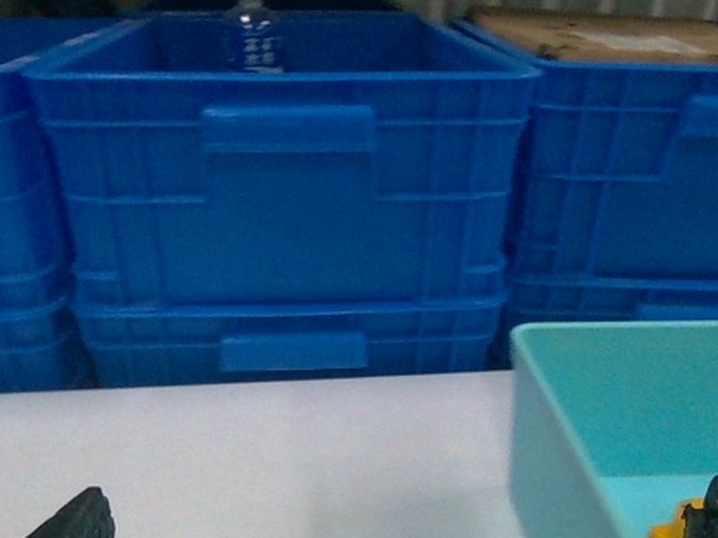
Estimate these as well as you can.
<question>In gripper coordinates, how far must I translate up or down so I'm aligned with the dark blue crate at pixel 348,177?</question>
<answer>The up/down offset of the dark blue crate at pixel 348,177 from the tool axis, in gripper coordinates, is 2.4in down.</answer>
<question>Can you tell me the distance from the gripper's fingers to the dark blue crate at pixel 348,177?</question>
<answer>The fingertips are 15.0in from the dark blue crate at pixel 348,177.</answer>
